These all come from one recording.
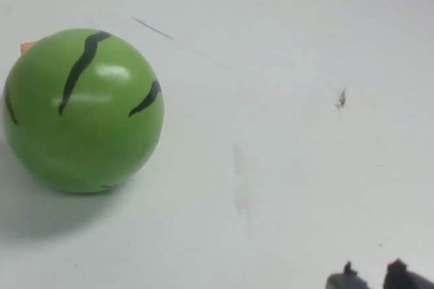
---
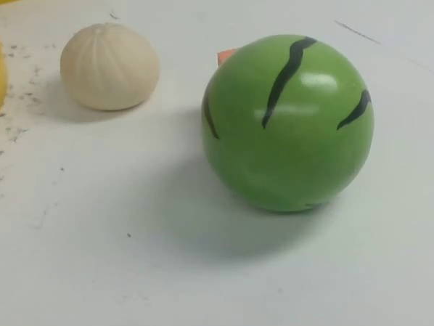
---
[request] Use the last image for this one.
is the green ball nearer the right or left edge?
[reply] right
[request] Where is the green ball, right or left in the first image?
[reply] left
